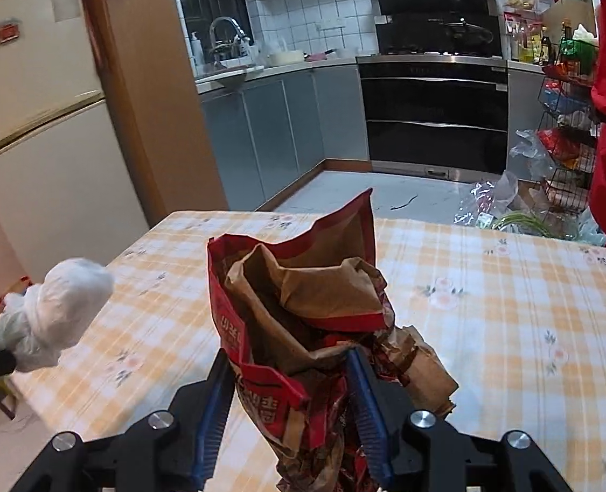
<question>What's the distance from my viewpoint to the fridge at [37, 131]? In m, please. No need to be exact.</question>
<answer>0.69</answer>
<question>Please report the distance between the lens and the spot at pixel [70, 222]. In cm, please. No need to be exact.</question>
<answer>85</answer>
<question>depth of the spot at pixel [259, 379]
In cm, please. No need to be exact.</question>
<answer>10</answer>
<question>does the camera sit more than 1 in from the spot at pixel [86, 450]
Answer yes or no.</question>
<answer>Yes.</answer>
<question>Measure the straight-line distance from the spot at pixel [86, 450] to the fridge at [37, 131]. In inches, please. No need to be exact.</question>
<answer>40</answer>
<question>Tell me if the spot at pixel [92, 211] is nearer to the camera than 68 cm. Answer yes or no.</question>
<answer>No.</answer>
